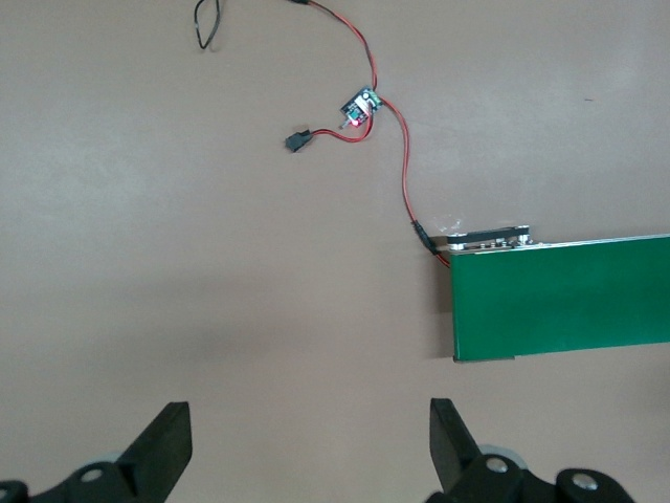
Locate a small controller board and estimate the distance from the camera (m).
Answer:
[358,108], 0.569 m

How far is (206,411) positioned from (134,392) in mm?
118

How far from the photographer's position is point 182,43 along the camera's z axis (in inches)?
22.17

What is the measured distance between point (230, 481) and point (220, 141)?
0.54 meters

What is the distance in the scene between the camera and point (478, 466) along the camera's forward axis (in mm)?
105

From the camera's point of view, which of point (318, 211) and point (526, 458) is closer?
point (318, 211)

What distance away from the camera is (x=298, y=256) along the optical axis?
1.995 ft

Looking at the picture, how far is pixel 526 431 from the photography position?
25.64 inches

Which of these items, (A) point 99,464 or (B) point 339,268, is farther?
(B) point 339,268

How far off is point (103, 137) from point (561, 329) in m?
0.70

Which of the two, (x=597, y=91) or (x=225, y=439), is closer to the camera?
(x=597, y=91)

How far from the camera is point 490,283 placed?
54.5cm

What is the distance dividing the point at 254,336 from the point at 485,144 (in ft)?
1.47

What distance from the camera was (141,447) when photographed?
0.383ft

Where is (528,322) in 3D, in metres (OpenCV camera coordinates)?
(0.259, 0.090, 0.550)

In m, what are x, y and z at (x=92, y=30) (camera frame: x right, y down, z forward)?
(-0.343, -0.314, 0.561)

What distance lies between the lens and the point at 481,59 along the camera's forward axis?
567 millimetres

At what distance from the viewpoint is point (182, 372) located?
63.5 centimetres
